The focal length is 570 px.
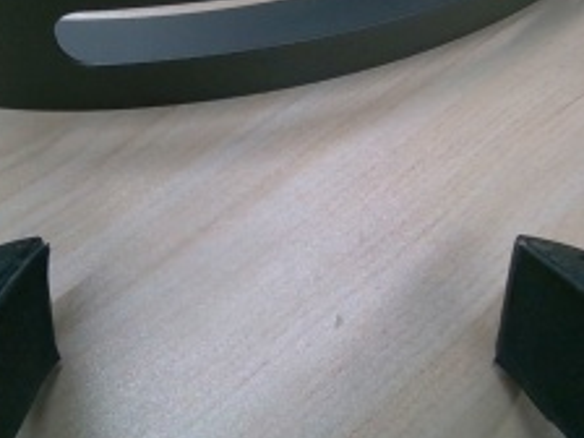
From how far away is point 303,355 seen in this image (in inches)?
3.95

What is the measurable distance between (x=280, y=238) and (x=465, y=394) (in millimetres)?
43

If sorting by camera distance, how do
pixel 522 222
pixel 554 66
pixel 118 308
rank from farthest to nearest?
pixel 554 66 > pixel 522 222 > pixel 118 308

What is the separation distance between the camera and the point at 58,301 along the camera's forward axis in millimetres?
99

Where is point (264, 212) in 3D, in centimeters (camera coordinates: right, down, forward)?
(-0.6, -0.1, 11.4)

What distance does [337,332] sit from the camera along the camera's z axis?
104 mm

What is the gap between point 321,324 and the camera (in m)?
0.104

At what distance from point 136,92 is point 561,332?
0.300ft

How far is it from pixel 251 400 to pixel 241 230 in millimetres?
33

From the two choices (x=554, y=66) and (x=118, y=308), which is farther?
(x=554, y=66)

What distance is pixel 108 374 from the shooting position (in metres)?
0.094

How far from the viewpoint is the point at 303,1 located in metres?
0.144

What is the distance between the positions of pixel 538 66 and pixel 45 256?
0.401 feet

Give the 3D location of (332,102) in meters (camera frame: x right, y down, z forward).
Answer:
(0.009, -0.026, 0.131)

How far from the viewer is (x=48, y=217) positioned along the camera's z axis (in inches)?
4.24

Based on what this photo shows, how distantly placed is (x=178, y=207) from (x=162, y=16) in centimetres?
5.4

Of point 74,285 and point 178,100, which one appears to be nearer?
point 74,285

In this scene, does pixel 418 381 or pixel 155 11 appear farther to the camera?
pixel 155 11

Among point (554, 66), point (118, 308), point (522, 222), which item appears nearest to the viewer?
point (118, 308)

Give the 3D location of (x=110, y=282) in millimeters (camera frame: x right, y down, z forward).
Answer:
(-34, 12, 102)

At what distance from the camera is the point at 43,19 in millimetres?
100

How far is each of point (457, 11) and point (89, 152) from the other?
9.2 cm

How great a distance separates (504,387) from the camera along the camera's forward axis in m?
0.103
